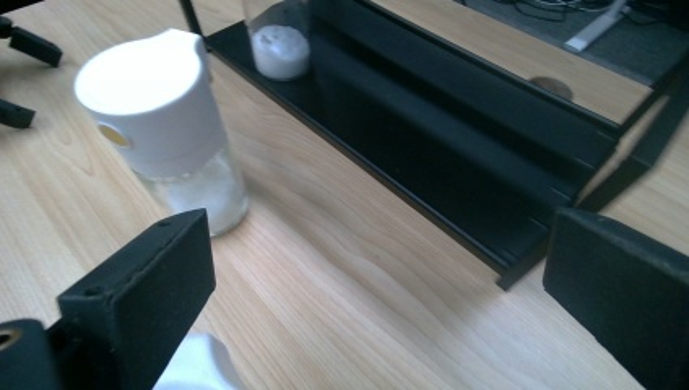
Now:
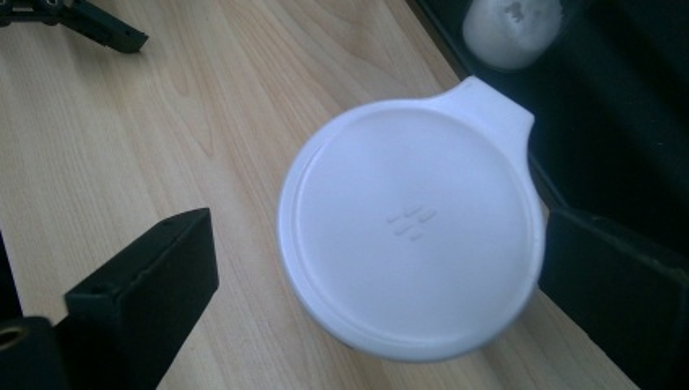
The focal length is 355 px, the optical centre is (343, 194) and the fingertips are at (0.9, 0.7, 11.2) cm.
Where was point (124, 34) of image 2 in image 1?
[15, 111]
